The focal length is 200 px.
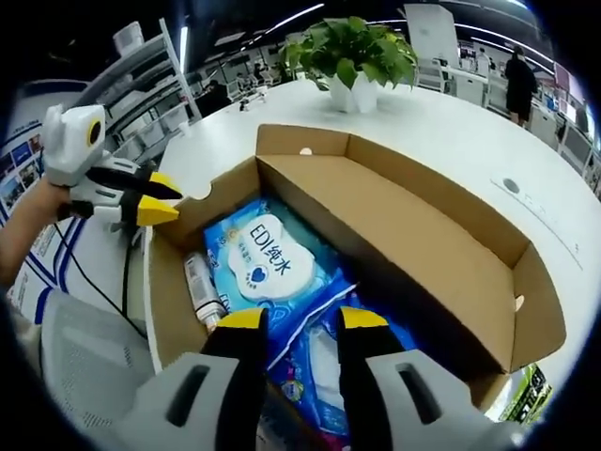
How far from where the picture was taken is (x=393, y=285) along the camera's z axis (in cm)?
10.2

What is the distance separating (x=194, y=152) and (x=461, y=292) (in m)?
0.78

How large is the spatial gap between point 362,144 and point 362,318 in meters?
0.25

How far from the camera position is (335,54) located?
1.105 ft

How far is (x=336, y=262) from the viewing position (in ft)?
0.50

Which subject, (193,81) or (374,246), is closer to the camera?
(374,246)

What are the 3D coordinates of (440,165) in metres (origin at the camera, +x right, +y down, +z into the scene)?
(0.238, -0.095, 0.266)

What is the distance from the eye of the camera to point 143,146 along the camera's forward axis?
153.6 cm

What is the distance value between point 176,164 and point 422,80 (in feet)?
10.94

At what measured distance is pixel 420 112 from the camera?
437mm

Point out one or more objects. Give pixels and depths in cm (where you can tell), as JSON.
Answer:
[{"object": "open cardboard shoe box", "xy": [412, 235], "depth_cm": 12.6}, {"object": "potted plant", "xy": [357, 51]}, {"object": "white table", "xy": [451, 131], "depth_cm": 33.9}, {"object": "small white bottle", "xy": [200, 287], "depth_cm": 18.4}, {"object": "silver-green packet", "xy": [531, 394]}]

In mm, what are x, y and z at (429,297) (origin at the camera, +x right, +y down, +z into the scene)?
(65, 38, 79)

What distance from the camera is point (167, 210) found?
0.17m

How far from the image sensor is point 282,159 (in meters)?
0.22

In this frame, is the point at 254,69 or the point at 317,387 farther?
the point at 254,69

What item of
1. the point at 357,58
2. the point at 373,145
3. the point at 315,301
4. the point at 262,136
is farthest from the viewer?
the point at 357,58

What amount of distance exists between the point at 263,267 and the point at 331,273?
0.06 metres

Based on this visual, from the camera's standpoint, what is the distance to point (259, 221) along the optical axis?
0.22 meters
